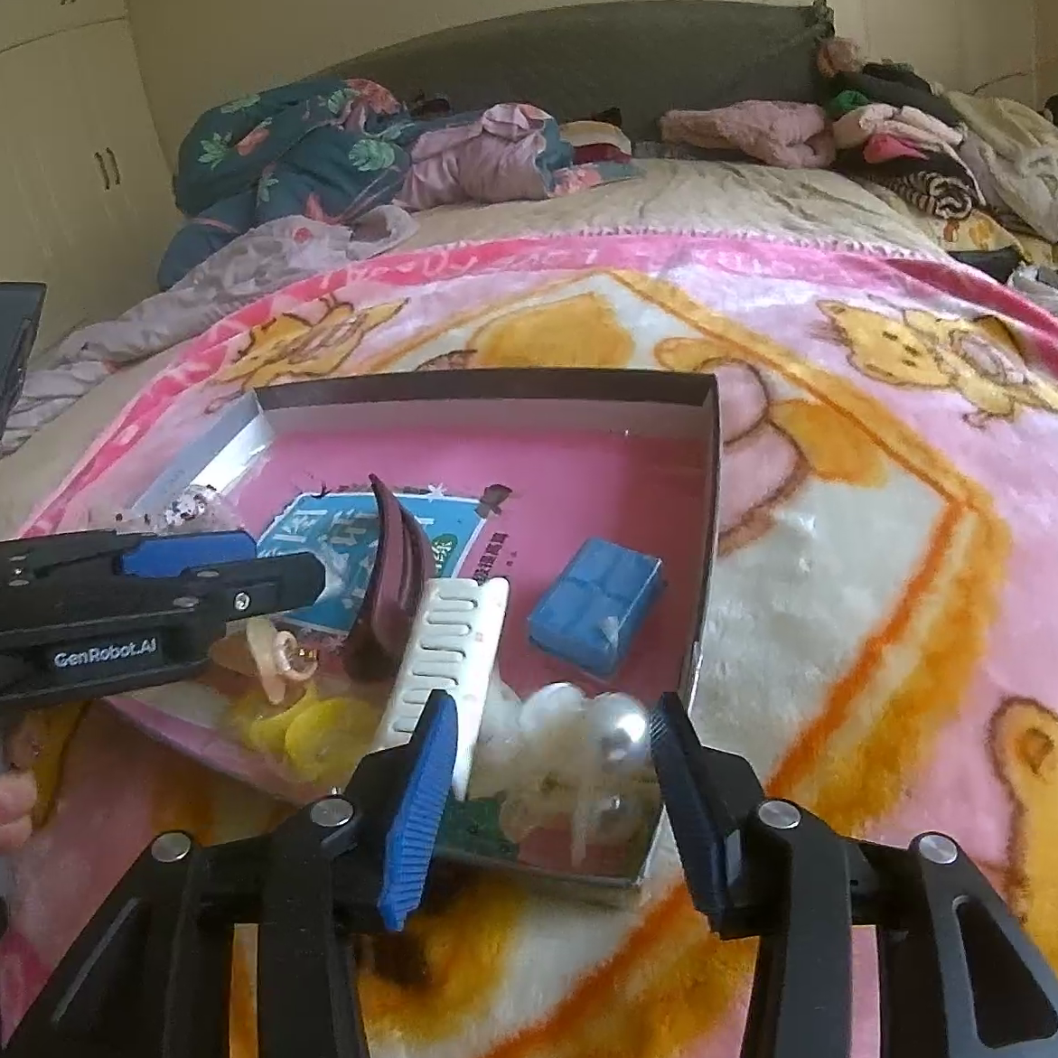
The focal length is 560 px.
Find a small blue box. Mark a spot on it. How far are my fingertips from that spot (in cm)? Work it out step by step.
Where the fingertips would meet: at (558, 723), depth ≈ 12.9 cm
Small blue box: at (601, 598), depth ≈ 17.6 cm
Forward = object depth − fingertip depth = 17.6 − 12.9 = 4.7 cm
Right of the fingertips ≈ 1.4 cm
Down from the fingertips ≈ -2.8 cm
Total distance = √(forward² + right² + down²) = √(4.7² + 1.4² + (-2.8)²) = 5.6 cm
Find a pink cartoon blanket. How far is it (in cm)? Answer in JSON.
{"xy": [987, 614], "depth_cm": 17.3}
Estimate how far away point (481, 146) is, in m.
0.930
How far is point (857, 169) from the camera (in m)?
1.024
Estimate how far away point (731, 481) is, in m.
0.250
